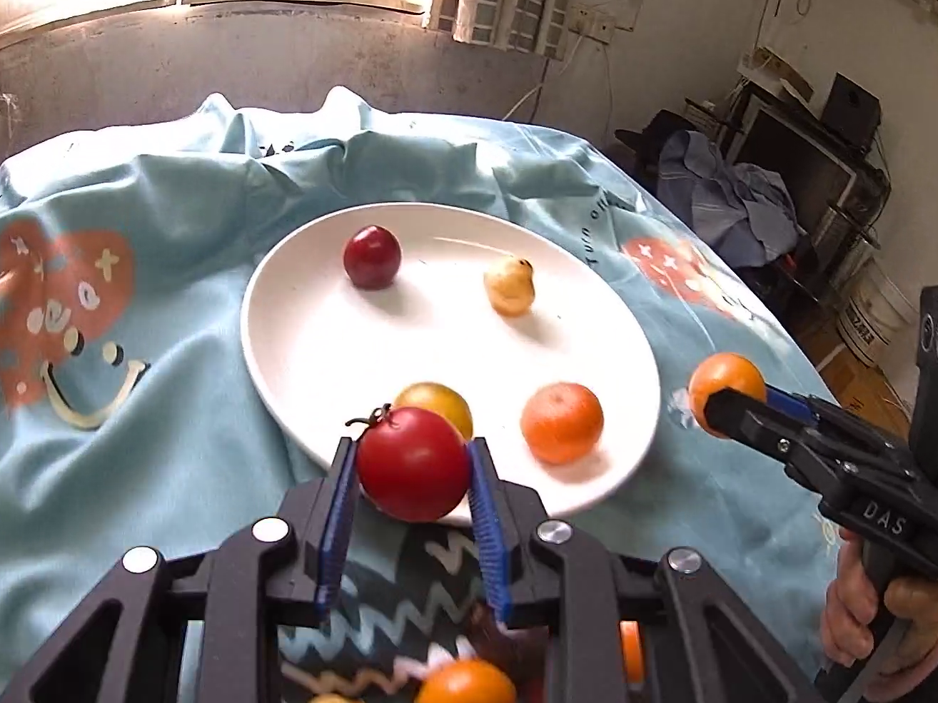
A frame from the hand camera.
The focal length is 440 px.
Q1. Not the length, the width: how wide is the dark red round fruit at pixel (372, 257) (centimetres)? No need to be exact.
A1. My estimate is 4 cm.

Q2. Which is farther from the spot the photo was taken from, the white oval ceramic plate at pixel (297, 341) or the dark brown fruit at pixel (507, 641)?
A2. The white oval ceramic plate is the more distant one.

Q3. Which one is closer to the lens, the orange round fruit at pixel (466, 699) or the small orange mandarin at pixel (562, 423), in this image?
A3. That would be the orange round fruit.

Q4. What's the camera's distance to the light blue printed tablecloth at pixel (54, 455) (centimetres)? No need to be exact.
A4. Maybe 15 cm.

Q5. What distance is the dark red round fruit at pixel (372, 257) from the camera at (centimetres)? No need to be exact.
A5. 28 cm from the camera.

